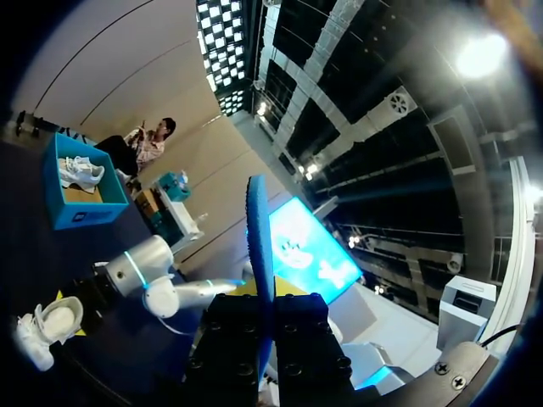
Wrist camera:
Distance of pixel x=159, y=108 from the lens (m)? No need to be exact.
Roughly 1.7 m.

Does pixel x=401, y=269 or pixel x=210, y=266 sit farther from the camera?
Pixel x=401, y=269, by depth.

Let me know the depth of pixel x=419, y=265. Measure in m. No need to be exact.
About 4.2 m.

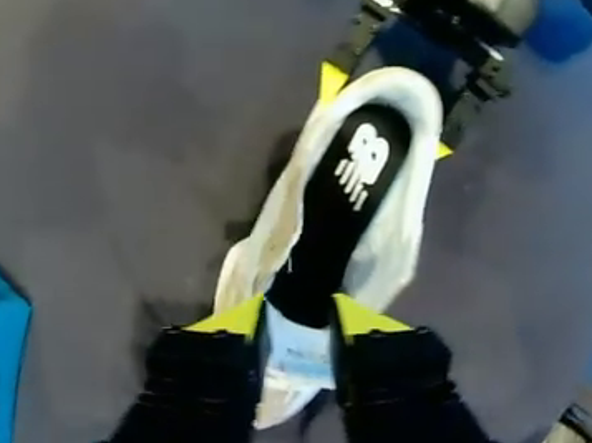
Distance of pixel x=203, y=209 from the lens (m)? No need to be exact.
Roughly 0.3 m.

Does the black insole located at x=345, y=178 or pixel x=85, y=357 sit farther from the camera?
Pixel x=85, y=357, by depth.

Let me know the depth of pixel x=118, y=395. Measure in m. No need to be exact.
About 0.3 m.

